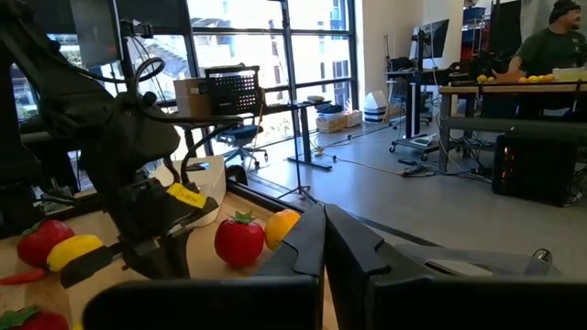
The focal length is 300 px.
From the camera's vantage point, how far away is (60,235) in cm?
44.2

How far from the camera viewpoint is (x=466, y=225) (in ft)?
6.868

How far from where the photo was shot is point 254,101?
8.786 feet

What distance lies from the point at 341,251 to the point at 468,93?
315.9cm

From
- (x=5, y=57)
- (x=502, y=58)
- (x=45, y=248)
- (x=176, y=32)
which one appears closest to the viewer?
(x=5, y=57)

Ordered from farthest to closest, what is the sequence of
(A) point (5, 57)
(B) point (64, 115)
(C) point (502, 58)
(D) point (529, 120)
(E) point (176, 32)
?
(E) point (176, 32) > (C) point (502, 58) > (D) point (529, 120) > (A) point (5, 57) > (B) point (64, 115)

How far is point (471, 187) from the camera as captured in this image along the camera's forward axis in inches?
106.56

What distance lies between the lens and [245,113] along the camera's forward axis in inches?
104.99

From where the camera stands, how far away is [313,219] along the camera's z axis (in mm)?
89

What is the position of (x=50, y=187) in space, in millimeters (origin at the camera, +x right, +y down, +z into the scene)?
(-621, 54, 735)

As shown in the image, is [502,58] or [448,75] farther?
[448,75]

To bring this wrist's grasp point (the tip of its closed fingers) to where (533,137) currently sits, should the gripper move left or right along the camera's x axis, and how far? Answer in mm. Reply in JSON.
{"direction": "right", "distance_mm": 1857}

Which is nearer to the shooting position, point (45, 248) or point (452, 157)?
point (45, 248)

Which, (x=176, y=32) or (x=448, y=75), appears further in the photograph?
(x=176, y=32)

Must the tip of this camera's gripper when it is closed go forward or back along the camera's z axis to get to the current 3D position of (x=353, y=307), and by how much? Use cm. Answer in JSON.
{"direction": "back", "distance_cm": 3.9}

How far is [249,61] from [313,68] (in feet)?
3.854

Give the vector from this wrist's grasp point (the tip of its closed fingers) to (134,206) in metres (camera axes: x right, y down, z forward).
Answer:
(-0.186, 0.025, 0.205)

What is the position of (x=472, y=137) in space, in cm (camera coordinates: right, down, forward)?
(199.3, -32.2, 339.0)

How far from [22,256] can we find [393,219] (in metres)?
2.190

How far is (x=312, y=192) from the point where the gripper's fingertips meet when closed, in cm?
280.7

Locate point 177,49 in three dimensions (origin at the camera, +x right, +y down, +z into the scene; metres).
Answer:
(-1.438, -1.374, 3.497)

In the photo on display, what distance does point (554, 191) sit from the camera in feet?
7.516

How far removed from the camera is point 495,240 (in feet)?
6.225

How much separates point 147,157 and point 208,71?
2.273 meters

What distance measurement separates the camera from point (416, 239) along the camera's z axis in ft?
6.543

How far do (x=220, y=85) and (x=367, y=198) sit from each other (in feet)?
5.246

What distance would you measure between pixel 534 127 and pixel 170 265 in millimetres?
2891
